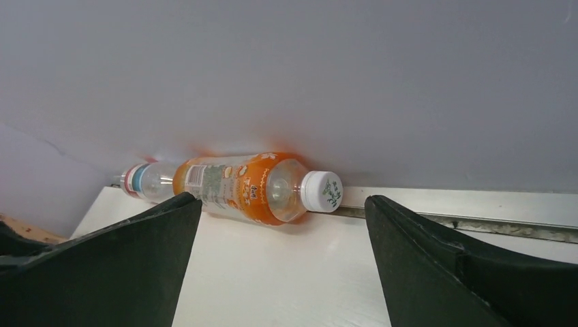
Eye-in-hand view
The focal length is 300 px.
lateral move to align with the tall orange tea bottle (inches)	0.7 left
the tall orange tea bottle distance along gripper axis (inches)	1.8
